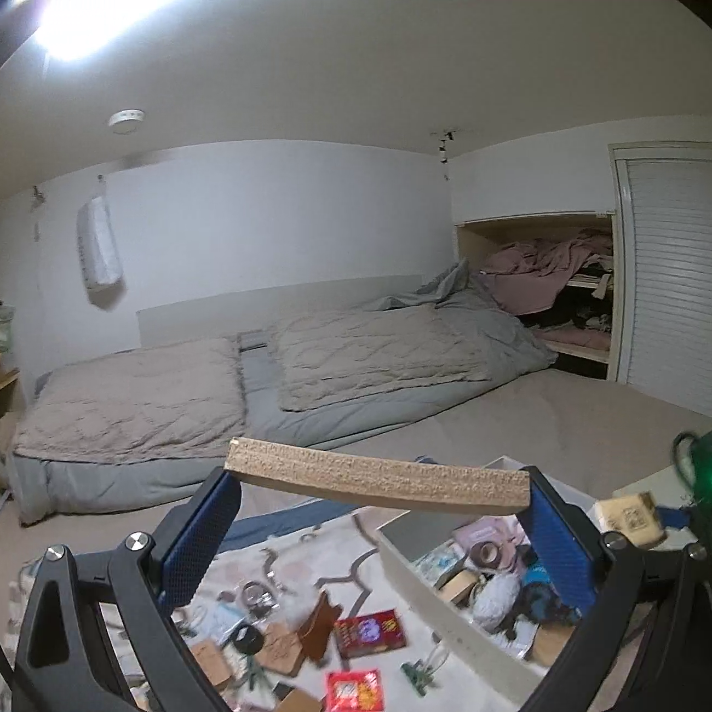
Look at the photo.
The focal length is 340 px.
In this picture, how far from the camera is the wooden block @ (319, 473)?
About 10 cm
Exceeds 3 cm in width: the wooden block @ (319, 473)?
No
